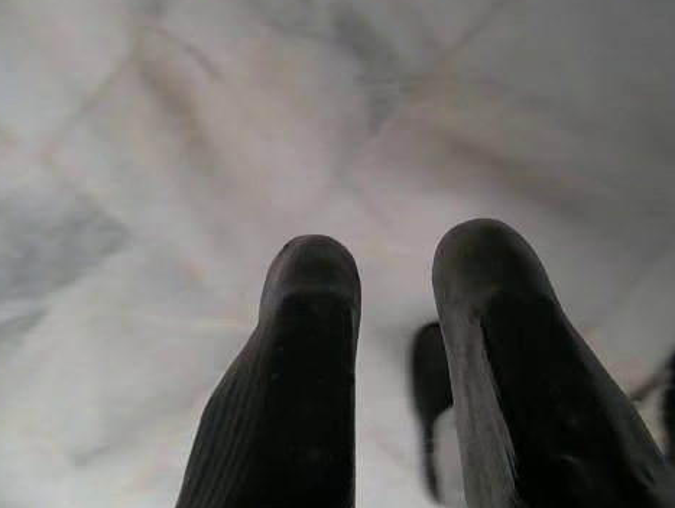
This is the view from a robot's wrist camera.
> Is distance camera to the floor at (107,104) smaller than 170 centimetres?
yep
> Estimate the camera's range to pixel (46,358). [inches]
26.8 inches.
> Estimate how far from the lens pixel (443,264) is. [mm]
Approximately 94 millimetres.
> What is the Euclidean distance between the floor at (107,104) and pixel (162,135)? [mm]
Best guess: 75 millimetres.
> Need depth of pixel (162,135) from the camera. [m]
0.675 metres or so.
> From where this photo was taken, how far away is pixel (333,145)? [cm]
It's 66.4 centimetres away.
